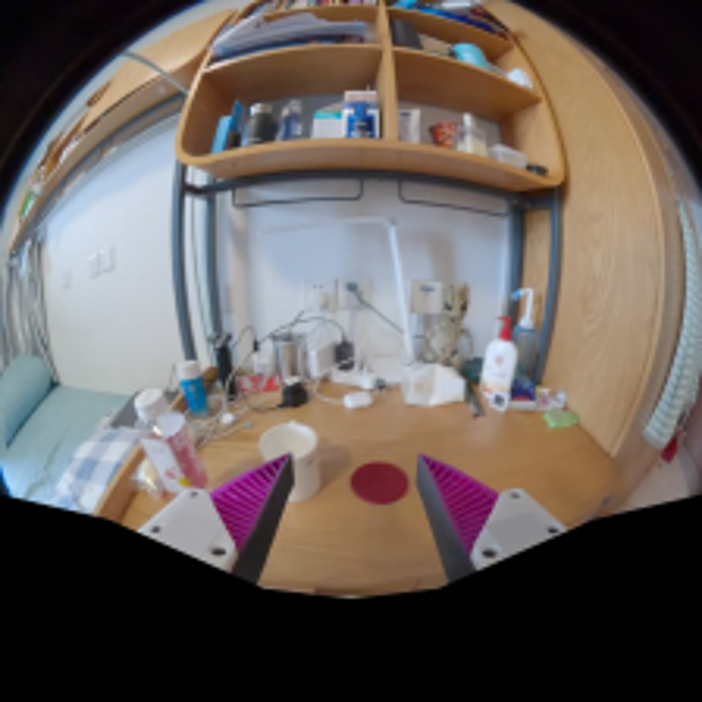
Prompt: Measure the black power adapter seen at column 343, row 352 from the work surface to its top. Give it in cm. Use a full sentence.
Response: The black power adapter seen at column 343, row 352 rises 9.0 cm from the work surface.

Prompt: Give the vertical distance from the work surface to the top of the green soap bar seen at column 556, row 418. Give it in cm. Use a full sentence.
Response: Measured up from the work surface, the highest point of the green soap bar seen at column 556, row 418 is at 1.7 cm.

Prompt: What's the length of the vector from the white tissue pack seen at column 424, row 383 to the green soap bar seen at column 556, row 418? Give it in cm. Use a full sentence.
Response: The real-world distance between the white tissue pack seen at column 424, row 383 and the green soap bar seen at column 556, row 418 is approximately 31.5 cm.

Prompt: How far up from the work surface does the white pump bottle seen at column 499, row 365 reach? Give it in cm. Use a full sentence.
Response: The white pump bottle seen at column 499, row 365 stands 18.5 cm high.

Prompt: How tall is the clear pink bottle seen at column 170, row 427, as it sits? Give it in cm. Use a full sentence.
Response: The clear pink bottle seen at column 170, row 427 stands 16.2 cm high.

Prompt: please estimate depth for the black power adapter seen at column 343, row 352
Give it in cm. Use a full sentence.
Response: From where the picture was taken, the black power adapter seen at column 343, row 352 is about 64.5 cm away.

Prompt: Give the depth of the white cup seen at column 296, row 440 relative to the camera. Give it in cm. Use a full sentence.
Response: The camera is separated from the white cup seen at column 296, row 440 by 36.9 cm.

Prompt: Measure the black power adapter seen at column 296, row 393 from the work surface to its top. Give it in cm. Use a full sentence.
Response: The black power adapter seen at column 296, row 393 stands 4.0 cm high.

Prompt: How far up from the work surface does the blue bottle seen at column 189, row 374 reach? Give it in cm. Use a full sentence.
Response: In this pose, the height of the blue bottle seen at column 189, row 374 is 12.3 cm.

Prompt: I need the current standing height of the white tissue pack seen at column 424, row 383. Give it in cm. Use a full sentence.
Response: The white tissue pack seen at column 424, row 383 stands 6.8 cm high.

